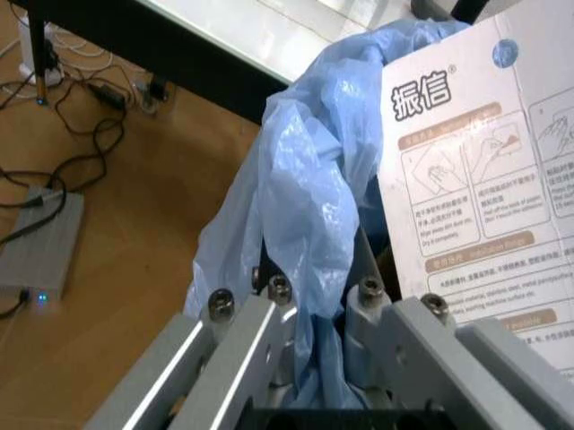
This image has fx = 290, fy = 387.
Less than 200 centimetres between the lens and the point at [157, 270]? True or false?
True
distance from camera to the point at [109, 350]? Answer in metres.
0.760 metres
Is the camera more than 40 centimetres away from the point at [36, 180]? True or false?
True
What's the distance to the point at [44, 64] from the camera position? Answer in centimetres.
95.9 centimetres
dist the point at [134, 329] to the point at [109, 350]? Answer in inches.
2.8 inches
